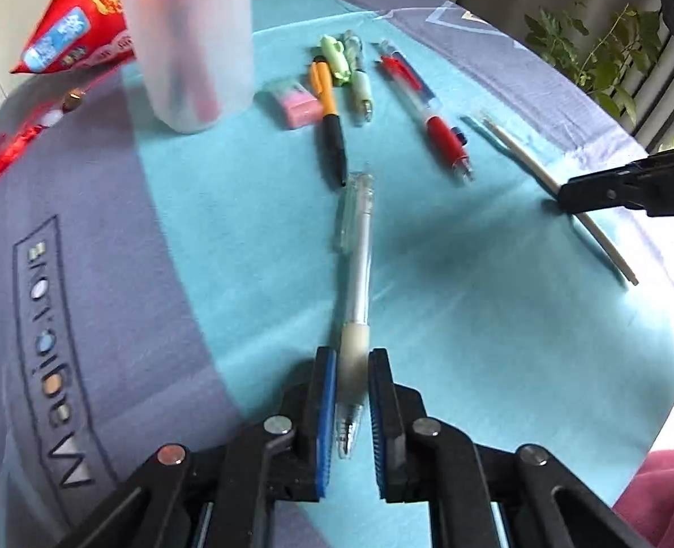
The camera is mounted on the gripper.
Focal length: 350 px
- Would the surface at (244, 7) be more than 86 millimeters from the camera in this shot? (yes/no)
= yes
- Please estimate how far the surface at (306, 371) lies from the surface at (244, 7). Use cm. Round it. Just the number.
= 18
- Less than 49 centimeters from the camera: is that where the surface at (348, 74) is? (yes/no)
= yes
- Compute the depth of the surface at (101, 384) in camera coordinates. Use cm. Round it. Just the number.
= 12
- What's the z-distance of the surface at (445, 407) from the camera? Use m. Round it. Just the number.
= 0.12
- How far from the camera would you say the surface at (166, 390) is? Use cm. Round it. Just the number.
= 12
